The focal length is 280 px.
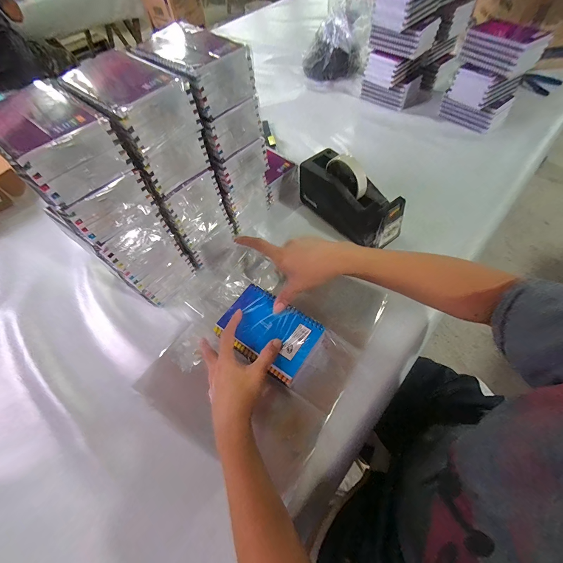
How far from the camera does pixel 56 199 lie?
0.281 meters

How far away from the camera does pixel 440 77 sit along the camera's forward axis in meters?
0.754

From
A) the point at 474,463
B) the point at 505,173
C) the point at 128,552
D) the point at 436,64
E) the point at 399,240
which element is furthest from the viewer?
the point at 436,64

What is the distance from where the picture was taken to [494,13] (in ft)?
2.565

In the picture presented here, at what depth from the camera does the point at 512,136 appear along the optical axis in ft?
2.154

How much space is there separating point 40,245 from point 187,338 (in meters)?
0.406

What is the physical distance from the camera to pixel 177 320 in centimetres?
46.2

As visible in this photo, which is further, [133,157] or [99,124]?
[133,157]

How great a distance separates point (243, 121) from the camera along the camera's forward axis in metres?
0.398

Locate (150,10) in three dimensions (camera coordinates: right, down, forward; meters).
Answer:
(-0.814, -1.676, 1.739)

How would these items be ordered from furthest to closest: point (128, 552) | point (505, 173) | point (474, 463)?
point (505, 173), point (128, 552), point (474, 463)

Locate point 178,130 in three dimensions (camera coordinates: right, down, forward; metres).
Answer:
(-0.124, -0.181, 0.338)

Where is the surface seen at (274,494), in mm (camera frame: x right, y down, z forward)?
(-7, 212, 281)

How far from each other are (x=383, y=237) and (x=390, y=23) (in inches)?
19.87

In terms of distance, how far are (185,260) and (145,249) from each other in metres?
0.084

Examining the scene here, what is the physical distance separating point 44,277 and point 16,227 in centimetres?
16.7

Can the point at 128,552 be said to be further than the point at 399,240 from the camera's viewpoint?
No

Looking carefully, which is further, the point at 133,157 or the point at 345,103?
the point at 345,103

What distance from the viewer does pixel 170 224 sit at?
0.404 metres

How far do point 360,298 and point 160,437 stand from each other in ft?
1.121

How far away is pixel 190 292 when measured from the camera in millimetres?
489

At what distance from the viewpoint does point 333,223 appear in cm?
53.9

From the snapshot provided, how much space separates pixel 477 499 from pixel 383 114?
0.790m
